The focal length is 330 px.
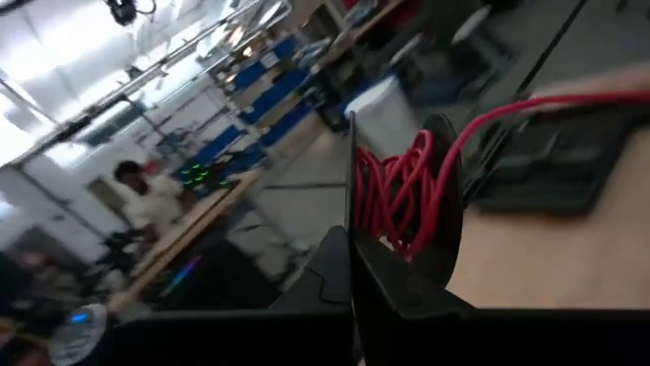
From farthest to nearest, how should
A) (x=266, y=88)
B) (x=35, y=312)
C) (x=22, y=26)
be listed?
(x=266, y=88) > (x=22, y=26) > (x=35, y=312)

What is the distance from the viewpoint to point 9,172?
324.3 cm

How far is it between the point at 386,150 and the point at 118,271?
2.147 meters

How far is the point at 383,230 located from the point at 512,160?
513mm

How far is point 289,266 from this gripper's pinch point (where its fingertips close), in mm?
2497

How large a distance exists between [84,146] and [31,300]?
236.4 cm

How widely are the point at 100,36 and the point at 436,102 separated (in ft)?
13.612

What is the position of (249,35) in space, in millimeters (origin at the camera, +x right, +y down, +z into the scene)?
(-1175, -2278, 4946)

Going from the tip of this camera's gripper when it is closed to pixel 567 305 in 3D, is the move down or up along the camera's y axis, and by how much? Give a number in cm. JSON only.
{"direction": "down", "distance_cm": 10.5}

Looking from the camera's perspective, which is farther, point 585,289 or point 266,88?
point 266,88

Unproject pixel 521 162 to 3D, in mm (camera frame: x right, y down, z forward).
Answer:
(309, -38, 519)

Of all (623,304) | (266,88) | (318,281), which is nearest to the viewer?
(318,281)

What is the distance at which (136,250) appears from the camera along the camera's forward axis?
8.099 feet

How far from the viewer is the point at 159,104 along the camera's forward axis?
14.282 feet

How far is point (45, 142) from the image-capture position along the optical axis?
136.50 inches

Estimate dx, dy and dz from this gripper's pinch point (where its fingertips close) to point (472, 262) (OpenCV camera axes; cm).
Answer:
(19.3, 8.8, 34.7)

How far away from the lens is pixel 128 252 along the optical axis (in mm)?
2395

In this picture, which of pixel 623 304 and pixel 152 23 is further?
pixel 152 23

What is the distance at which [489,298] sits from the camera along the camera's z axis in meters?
0.398

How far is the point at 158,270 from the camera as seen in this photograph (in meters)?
2.052

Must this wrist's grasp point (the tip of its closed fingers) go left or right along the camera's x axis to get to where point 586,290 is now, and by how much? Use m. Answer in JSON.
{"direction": "right", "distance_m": 0.258}

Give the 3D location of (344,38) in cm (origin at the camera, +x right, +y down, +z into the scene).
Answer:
(18.4, -153.2, 340.1)

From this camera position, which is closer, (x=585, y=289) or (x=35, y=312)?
(x=585, y=289)

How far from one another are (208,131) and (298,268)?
3.009m

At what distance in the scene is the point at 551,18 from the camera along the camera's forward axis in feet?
9.913

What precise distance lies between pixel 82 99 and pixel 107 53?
0.653 meters

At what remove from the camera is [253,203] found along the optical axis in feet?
8.844
